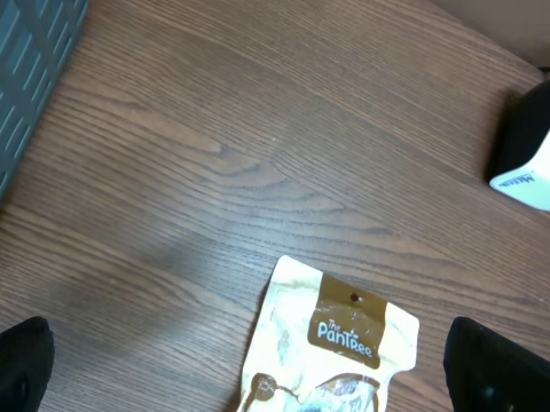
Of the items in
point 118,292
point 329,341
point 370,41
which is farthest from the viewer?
point 370,41

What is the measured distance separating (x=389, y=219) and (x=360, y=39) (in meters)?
0.187

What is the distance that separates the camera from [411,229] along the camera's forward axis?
15.21 inches

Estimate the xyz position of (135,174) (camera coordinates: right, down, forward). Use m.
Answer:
(-0.119, -0.027, 0.310)

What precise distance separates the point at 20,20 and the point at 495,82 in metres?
0.461

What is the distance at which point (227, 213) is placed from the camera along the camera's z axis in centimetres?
33.1

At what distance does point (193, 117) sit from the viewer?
0.330 metres

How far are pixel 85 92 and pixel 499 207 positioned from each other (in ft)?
1.415

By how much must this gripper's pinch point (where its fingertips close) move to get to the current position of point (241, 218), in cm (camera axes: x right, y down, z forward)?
(-2.2, -2.3, 23.9)

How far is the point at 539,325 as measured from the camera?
42.1 centimetres

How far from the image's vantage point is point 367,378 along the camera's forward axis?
0.342 metres

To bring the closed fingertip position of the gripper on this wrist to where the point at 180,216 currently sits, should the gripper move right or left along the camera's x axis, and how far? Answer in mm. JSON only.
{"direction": "left", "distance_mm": 73}

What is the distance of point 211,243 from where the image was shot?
32.4 cm

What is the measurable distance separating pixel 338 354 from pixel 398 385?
79mm

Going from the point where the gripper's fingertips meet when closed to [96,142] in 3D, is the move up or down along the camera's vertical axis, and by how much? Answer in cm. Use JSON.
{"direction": "up", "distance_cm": 8.8}

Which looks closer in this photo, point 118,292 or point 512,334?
point 118,292

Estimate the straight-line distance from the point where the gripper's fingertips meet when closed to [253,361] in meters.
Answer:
0.249

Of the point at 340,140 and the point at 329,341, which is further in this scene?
the point at 340,140

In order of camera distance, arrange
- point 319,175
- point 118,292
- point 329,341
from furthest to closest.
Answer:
point 319,175, point 329,341, point 118,292

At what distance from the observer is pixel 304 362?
32.4cm

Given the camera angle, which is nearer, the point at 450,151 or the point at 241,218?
the point at 241,218

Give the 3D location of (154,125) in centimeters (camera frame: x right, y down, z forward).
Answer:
(-10.6, -7.1, 31.9)

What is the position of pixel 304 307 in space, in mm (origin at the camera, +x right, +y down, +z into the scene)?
(25, 91, 337)

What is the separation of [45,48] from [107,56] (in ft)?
0.224

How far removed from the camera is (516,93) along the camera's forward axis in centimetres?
44.6

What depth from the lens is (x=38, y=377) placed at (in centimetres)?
8.5

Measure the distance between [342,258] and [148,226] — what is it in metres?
0.181
